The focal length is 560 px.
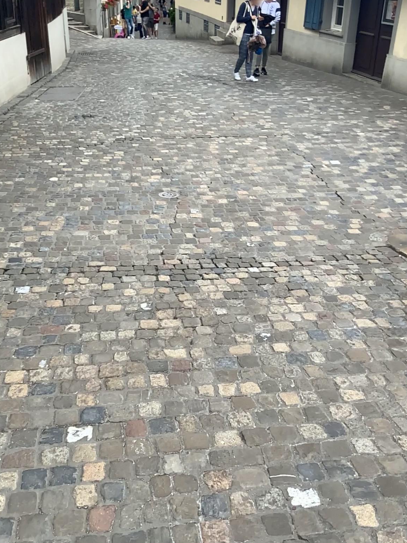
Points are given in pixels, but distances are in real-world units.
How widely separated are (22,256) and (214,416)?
6.50ft

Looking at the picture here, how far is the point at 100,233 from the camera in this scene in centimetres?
406

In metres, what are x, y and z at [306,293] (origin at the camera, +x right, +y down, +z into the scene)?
(0.60, 0.13, 3.28)

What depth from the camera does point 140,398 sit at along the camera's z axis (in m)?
2.34

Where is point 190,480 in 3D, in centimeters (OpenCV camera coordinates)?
(-5, 71, 192)

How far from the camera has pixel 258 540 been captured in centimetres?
170

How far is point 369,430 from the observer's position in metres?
2.18

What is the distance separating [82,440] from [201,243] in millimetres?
2078

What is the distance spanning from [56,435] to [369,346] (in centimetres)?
154

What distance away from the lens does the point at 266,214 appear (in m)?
4.49

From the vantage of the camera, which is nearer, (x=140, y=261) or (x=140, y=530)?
(x=140, y=530)

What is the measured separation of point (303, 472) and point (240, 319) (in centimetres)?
111

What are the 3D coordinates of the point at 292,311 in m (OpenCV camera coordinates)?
(0.49, 0.22, 3.07)

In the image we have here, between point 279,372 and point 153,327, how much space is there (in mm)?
709

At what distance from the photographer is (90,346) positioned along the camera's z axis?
270 cm

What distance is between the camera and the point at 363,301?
10.6 feet

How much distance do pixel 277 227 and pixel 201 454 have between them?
250 centimetres

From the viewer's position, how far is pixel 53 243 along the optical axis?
3857mm

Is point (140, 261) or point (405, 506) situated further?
point (140, 261)

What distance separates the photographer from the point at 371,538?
1.71 m
